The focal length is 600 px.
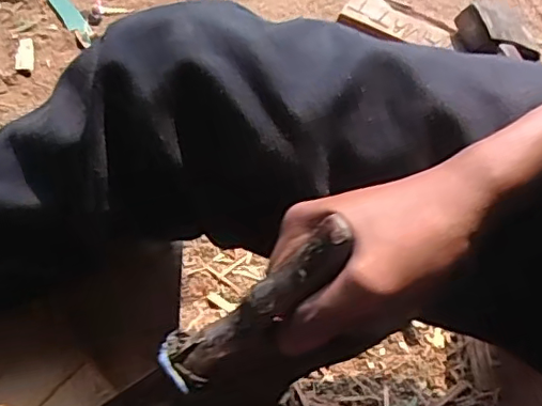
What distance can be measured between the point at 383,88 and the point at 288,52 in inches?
2.20

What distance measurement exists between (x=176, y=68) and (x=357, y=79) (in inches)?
3.92

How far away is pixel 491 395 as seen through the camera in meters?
0.52

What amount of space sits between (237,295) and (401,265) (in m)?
0.33

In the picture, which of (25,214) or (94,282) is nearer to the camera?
(25,214)

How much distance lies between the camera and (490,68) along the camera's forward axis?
36.0cm

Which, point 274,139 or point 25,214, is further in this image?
point 25,214

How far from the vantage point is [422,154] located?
13.15 inches

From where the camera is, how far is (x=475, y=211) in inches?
10.37

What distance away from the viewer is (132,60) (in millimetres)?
330

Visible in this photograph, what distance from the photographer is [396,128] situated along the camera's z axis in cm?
33.1

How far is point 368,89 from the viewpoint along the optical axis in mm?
331

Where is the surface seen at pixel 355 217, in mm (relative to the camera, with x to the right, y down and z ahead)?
(38, 6, 276)

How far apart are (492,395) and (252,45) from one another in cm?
37.1

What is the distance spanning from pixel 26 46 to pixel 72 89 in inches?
14.53

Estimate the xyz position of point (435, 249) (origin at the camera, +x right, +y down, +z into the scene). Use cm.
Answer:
(6.9, 2.0, 26.1)

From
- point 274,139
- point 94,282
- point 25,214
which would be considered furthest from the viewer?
point 94,282

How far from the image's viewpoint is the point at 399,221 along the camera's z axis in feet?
0.87

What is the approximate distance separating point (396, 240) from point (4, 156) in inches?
10.45

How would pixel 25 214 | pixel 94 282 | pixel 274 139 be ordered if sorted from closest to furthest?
pixel 274 139 < pixel 25 214 < pixel 94 282

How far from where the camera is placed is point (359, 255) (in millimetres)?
259

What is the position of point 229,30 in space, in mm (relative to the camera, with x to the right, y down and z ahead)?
(-24, -98, 335)
